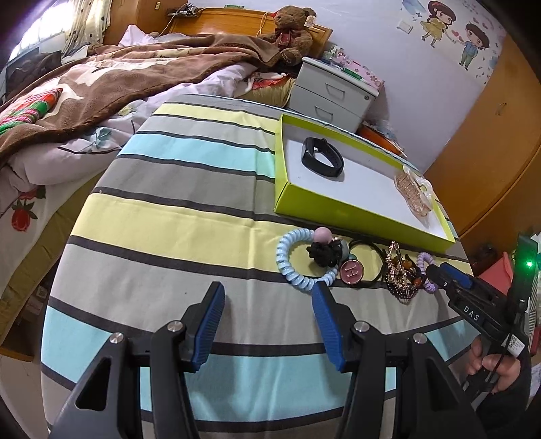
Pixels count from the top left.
lens-to-spot at pixel <382, 260> distance: 188 millimeters
lens-to-spot at pixel <406, 254> distance: 202 millimeters
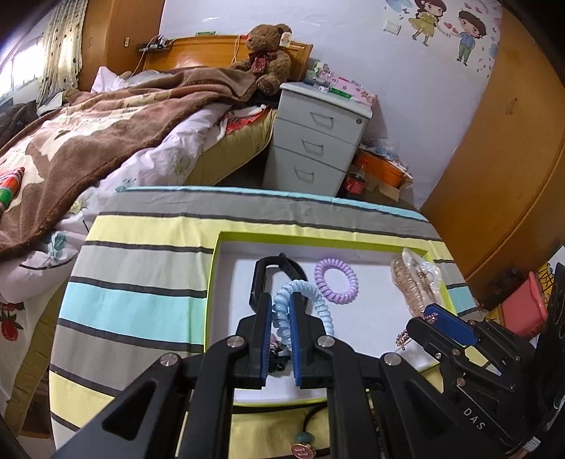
lens-to-spot at pixel <319, 245> distance: 230 millimeters
lens-to-spot at pixel <363, 90> distance: 872 millimeters
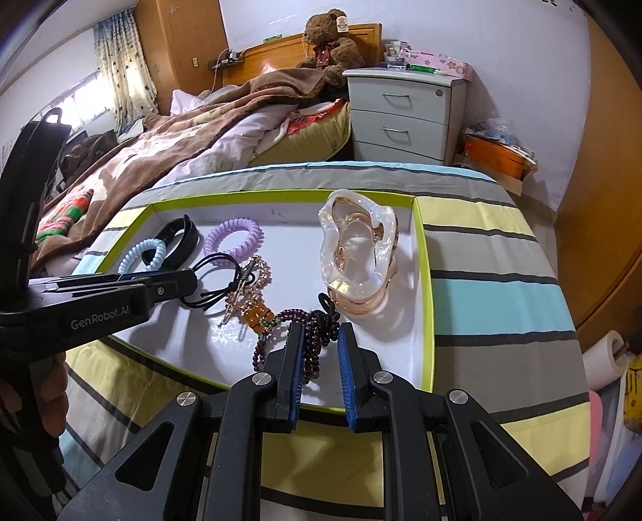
lens-to-spot at pixel <183, 91> distance: 1368 millimeters
lens-to-spot at pixel <340, 394> distance: 119 millimeters
